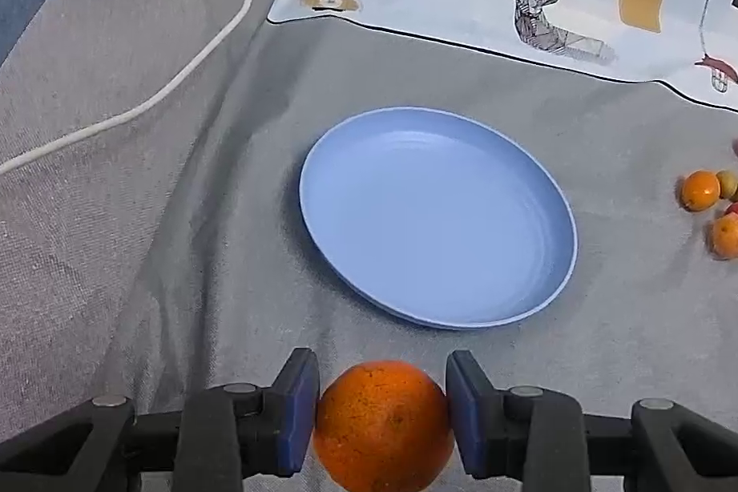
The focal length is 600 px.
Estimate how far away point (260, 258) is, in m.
0.361
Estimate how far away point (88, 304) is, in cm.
20.3
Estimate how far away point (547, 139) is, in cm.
51.7
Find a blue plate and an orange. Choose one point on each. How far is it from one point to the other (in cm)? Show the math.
Blue plate: at (439, 218), depth: about 42.0 cm
Orange: at (381, 435), depth: about 12.5 cm
Difference across the image: about 6.2 cm
Depth difference = 42.0 - 12.5 = 29.5 cm
Total distance = sqrt(difference across the image^2 + depth difference^2) = sqrt(6.2^2 + 29.5^2) = 30.1 cm
